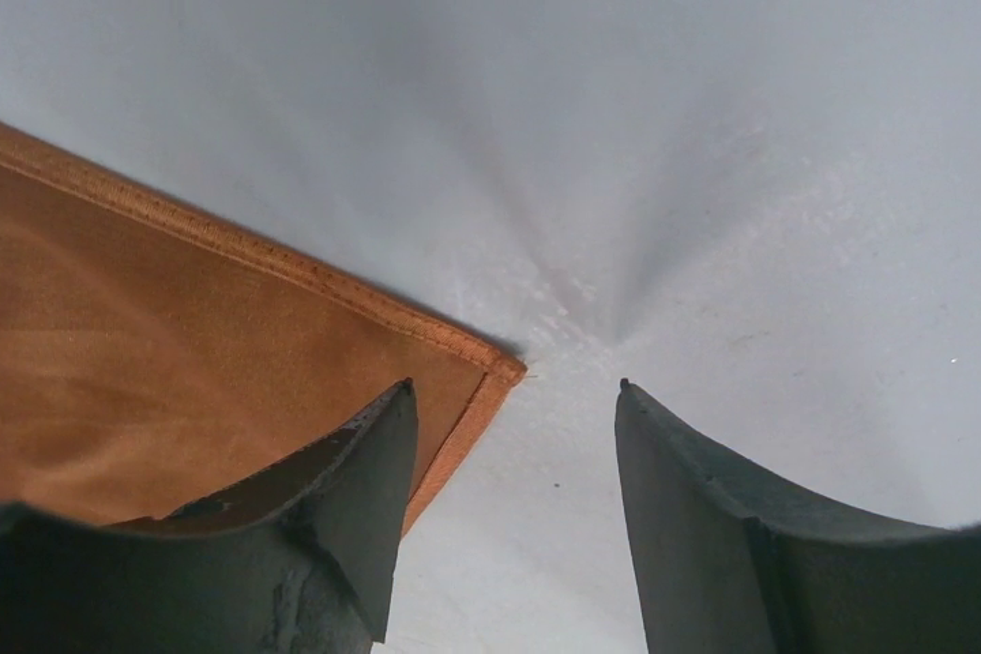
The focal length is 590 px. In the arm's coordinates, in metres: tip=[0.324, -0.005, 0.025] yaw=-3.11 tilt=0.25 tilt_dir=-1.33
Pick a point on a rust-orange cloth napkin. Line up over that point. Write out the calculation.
Rust-orange cloth napkin: at (161, 348)
Going straight down, the gripper lands at: (518, 350)
Error right in the picture ≈ -0.101 m
Error up in the picture ≈ -0.002 m
Picture right, in the arm's axes = (cos(yaw), sin(yaw)) = (cos(-3.11), sin(-3.11)) = (-1.000, -0.032)
Picture up, in the arm's axes = (-sin(yaw), cos(yaw)) = (0.032, -1.000)
Move = error right × picture right + error up × picture up = -0.101 × (-1.000, -0.032) + (-0.002) × (0.032, -1.000) = (0.101, 0.005) m
Goal = tip + move = (0.324, -0.005) + (0.101, 0.005) = (0.425, 0.000) m
Length of the move = √(0.101² + 0.005²) = 0.101 m
Lined up before the move (within 0.02 m)? 0.101 ≥ 0.02, so no
